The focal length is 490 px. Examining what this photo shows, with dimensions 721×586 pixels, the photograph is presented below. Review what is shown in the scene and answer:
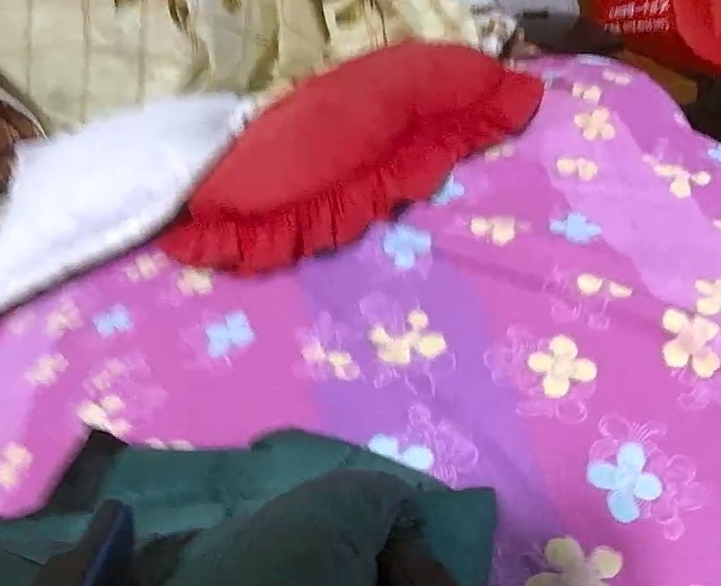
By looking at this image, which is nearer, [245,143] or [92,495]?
[92,495]

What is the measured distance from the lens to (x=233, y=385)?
0.962 feet

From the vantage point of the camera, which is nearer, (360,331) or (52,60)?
(360,331)

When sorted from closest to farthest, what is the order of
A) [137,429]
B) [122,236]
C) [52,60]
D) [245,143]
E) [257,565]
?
[257,565] → [137,429] → [245,143] → [122,236] → [52,60]

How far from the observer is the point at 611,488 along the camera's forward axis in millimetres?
189

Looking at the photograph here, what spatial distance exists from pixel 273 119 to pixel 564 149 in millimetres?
265

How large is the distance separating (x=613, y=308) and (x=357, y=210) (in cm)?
20.1

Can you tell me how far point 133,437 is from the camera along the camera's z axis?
0.914ft

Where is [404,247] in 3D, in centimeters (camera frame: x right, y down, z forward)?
(3.2, -3.3, 35.2)

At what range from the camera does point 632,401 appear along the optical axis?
0.718 feet

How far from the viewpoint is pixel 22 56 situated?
607mm

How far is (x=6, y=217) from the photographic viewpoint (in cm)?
52.7

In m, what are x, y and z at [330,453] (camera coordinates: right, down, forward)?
(-0.012, 0.069, 0.201)

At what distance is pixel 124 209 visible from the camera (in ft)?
1.525

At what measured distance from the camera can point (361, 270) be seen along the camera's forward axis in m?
0.350

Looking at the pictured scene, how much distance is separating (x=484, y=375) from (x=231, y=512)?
0.149 meters

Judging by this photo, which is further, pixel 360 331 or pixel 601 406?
pixel 360 331

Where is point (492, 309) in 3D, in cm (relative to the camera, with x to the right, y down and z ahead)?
(8.1, 0.8, 29.0)

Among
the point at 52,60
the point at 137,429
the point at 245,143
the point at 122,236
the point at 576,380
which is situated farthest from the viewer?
the point at 52,60

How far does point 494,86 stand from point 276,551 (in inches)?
19.21

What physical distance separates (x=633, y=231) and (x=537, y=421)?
18.0cm

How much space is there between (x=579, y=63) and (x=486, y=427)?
49.0cm

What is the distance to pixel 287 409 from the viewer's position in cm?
26.9
